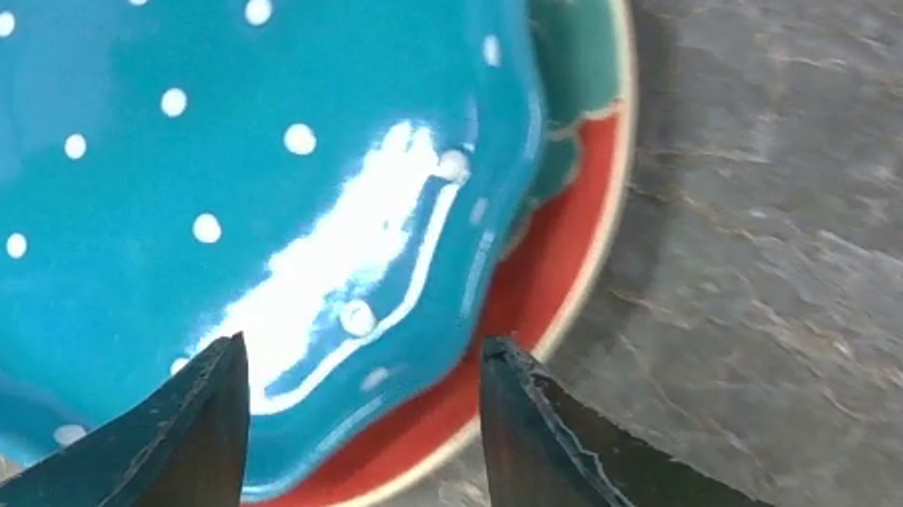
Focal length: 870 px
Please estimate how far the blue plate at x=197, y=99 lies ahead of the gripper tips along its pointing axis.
~93 mm.
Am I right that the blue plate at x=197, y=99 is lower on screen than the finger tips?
No.
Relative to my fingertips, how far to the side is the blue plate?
44 mm to the left.
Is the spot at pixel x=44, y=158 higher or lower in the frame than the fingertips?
Higher.
